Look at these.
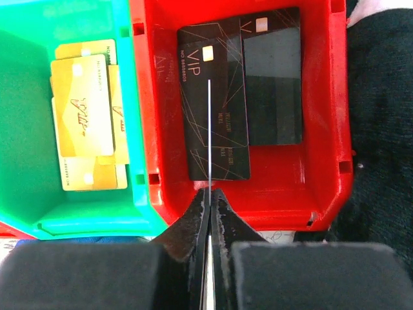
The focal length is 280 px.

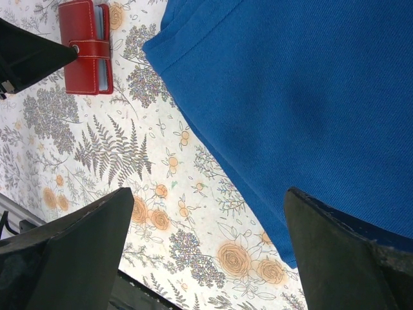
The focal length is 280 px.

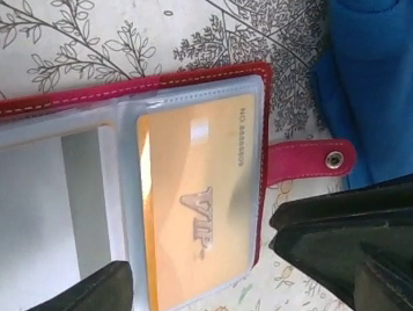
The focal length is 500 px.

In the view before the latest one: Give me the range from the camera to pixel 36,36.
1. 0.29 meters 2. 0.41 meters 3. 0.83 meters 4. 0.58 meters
1.
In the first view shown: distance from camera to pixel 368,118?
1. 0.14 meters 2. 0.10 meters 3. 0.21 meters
1.
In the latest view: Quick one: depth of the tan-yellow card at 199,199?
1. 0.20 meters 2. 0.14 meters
1.
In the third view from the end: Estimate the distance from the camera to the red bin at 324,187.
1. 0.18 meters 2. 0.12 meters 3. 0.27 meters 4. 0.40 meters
1.
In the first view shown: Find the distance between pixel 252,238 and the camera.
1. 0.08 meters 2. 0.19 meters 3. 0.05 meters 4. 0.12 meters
1.
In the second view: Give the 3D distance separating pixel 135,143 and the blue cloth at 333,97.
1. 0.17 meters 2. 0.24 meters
2.
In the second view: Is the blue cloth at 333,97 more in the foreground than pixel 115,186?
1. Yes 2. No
1.
